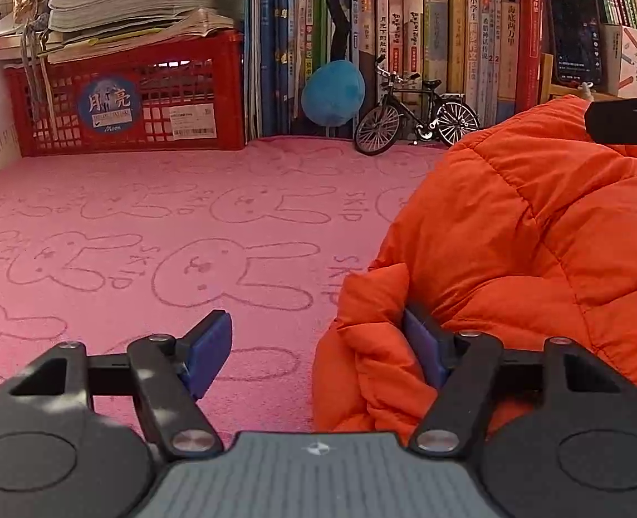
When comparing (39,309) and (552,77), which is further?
(552,77)

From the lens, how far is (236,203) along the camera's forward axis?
1.113ft

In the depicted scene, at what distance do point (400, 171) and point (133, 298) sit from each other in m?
0.279

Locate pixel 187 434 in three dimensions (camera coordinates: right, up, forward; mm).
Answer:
(-22, -31, 65)

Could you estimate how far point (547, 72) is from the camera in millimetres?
404

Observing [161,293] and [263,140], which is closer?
[161,293]

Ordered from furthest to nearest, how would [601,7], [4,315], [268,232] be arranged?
[601,7] > [268,232] > [4,315]

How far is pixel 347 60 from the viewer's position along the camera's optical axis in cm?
43.5

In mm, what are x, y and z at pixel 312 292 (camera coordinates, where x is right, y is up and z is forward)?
(-4, -19, 236)

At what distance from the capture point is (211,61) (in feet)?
1.382

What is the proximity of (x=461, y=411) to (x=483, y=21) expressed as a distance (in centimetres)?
49.6

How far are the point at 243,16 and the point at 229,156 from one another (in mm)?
169

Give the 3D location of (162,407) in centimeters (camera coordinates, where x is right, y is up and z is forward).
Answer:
(-2.9, -2.9, 7.2)

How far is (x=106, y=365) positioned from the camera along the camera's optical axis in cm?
8.8

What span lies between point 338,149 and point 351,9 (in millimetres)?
169

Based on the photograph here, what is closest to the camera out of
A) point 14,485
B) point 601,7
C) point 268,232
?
point 14,485

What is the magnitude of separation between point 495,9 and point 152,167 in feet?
1.475

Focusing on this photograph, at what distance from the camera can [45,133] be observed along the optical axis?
19.32 inches

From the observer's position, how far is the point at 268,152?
17.86 inches

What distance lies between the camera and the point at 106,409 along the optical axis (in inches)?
6.33

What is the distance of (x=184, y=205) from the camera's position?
0.337 meters

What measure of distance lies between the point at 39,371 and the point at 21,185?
0.451 metres

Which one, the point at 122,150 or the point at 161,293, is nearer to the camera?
the point at 161,293
